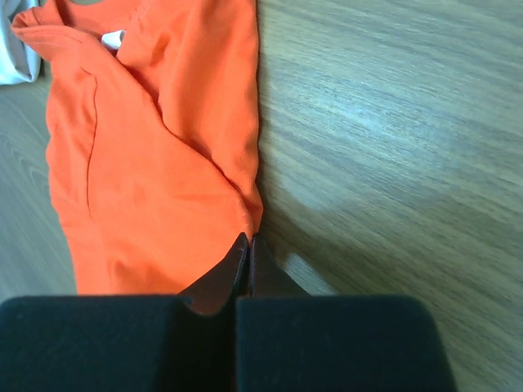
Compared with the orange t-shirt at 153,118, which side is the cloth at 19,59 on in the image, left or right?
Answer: left
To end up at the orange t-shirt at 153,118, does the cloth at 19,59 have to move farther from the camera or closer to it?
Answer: closer
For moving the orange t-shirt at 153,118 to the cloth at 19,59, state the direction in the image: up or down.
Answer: up
